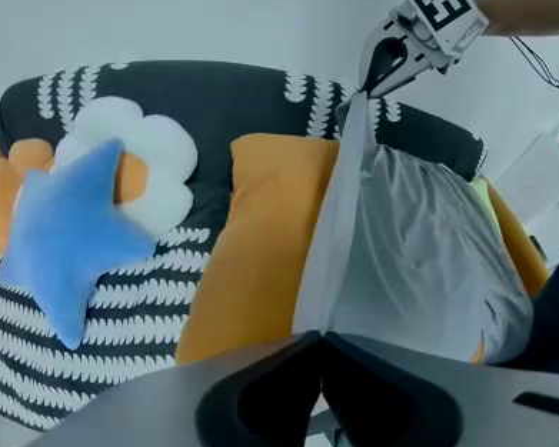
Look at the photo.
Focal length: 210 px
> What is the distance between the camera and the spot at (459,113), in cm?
Around 51.5 cm
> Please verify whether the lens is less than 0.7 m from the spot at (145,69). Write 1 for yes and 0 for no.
1
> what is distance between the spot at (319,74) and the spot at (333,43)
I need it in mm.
Around 81 mm
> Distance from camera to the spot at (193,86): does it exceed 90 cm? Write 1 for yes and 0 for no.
0
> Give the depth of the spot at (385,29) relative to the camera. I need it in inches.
Around 8.5 in
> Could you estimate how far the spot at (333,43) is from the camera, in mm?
Around 394 mm
